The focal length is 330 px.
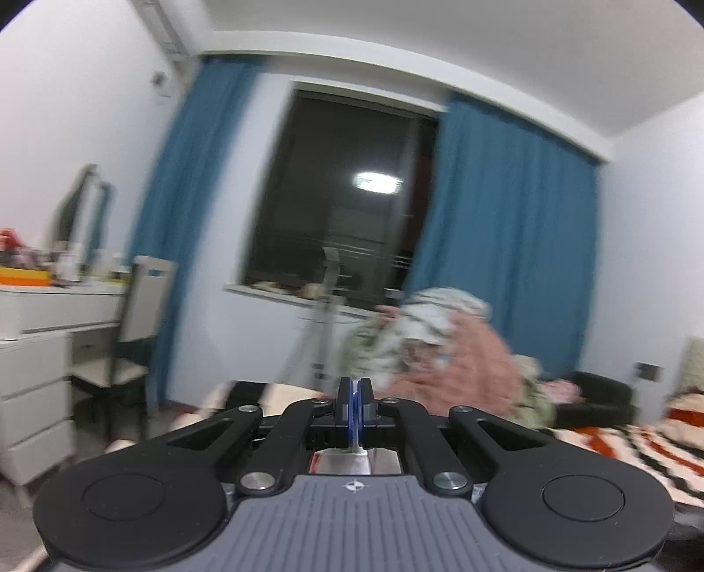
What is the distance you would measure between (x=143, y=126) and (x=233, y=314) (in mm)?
1321

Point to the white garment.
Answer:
(352, 458)

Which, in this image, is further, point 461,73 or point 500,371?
point 461,73

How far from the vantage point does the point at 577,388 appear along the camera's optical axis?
1.503 meters

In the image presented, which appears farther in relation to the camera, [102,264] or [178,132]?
[178,132]

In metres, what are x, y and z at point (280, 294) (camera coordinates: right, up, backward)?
(-0.438, 0.074, -1.873)

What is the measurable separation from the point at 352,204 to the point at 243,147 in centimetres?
81.1

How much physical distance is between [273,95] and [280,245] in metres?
1.060

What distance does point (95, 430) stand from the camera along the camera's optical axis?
1.205 metres

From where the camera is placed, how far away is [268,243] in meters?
1.968

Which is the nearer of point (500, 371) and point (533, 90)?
point (500, 371)

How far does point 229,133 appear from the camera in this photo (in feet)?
5.799

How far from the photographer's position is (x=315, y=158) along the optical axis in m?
1.969

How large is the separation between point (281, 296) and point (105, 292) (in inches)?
39.76

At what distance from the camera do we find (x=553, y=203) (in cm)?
187.1

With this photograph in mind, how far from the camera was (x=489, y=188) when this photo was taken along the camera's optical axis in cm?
185.9

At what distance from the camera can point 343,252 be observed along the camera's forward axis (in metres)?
2.009

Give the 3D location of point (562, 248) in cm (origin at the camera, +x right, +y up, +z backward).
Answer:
(140.7, 39.8, -188.1)
